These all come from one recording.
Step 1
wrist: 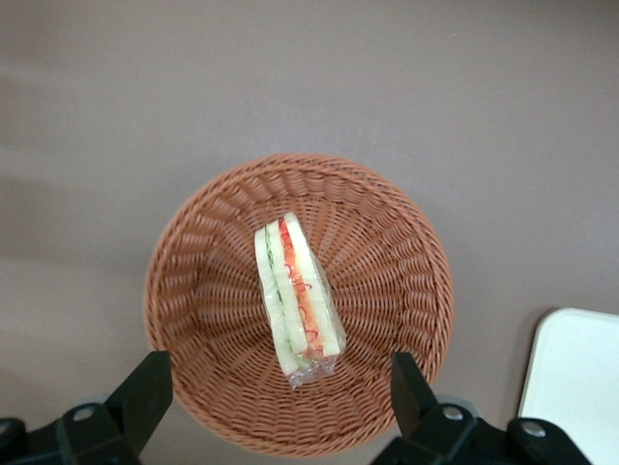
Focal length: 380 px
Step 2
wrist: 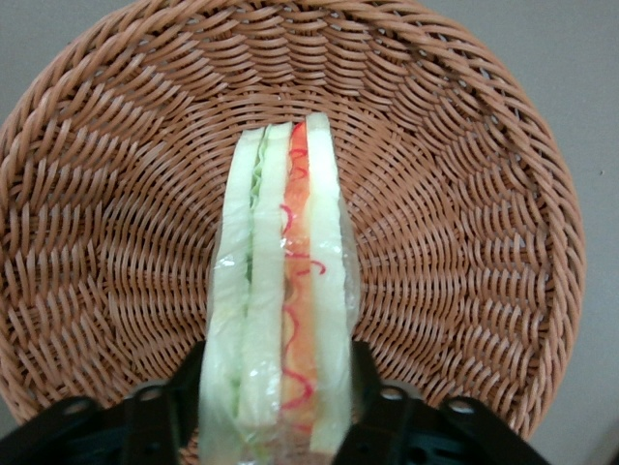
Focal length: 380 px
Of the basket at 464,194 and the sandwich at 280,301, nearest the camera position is the sandwich.
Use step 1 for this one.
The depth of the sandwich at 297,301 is three hundred eight millimetres.
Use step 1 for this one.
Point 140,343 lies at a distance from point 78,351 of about sixty-eight millimetres.
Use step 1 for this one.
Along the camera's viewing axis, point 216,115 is three hundred ninety-one millimetres out.
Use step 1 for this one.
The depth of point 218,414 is three hundred sixty-eight millimetres.
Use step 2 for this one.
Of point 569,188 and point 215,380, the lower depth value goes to point 215,380.
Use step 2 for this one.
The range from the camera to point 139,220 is two hundred seventeen millimetres.
